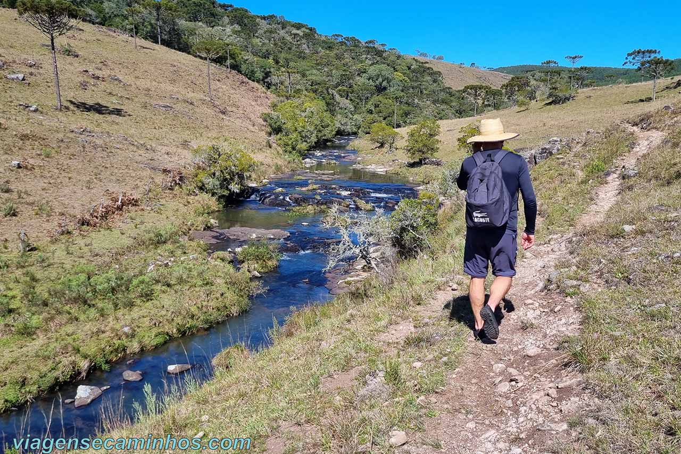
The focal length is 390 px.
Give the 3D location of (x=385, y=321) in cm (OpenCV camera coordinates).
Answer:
(80, 167, 696)

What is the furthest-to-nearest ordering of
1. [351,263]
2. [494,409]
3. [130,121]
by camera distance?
[130,121], [351,263], [494,409]

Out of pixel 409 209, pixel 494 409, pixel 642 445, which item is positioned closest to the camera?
pixel 642 445

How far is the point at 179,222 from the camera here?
896 inches

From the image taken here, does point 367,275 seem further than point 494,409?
Yes

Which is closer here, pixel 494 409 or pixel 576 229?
pixel 494 409

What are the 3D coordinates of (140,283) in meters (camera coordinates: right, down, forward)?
(-7.33, 2.06, 14.35)

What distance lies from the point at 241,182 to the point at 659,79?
79.7m

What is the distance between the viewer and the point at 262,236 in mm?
22281

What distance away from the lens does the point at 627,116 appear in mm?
36969

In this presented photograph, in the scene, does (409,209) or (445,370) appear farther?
(409,209)

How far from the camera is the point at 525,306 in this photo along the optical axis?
6.15 m

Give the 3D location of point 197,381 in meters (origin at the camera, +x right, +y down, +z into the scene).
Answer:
(-2.87, 3.10, 7.84)

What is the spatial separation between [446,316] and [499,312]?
2.74 ft

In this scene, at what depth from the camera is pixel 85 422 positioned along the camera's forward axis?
862 centimetres

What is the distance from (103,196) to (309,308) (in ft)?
59.8

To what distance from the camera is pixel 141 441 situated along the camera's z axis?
485 cm

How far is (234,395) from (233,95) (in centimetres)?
7594

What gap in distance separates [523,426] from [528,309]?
2.68 meters

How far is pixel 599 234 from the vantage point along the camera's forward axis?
7770 mm

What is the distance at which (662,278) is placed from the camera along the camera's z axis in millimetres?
5242

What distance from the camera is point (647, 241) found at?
260 inches

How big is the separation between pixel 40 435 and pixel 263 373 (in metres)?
5.65
